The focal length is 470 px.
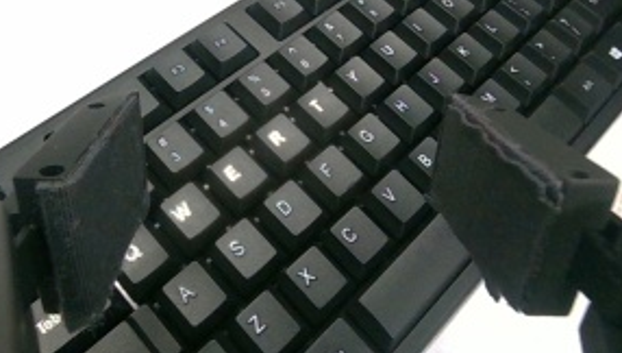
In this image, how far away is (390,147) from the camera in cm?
15.7

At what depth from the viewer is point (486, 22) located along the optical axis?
18.9 cm

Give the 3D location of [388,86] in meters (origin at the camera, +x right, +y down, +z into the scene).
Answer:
(0.027, -0.032, 0.170)

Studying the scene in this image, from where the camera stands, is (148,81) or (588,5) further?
(588,5)

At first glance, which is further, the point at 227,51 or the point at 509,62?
the point at 509,62

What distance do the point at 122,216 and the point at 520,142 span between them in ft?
0.253

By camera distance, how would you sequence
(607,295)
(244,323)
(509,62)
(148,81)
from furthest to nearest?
(509,62) > (148,81) > (244,323) > (607,295)

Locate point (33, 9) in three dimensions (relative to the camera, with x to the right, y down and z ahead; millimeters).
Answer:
(-111, -67, 177)

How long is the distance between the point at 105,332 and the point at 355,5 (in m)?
0.140

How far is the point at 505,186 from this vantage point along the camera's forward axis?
0.088 m

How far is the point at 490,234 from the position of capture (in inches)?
3.63

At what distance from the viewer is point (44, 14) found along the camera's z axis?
0.581 feet

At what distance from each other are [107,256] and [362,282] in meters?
0.078

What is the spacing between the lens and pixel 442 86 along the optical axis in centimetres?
17.2

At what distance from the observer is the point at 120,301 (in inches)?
4.81

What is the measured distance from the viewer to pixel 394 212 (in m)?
0.148

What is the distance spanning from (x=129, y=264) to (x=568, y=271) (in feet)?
0.331

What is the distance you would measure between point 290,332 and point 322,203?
0.040 metres

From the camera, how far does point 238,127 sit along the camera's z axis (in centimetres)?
14.8

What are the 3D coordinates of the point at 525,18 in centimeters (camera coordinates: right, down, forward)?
(8.4, -6.2, 19.5)

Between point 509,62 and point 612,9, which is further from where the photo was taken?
point 612,9

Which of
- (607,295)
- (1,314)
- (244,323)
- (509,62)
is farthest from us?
(509,62)

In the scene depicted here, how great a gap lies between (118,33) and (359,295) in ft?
0.442
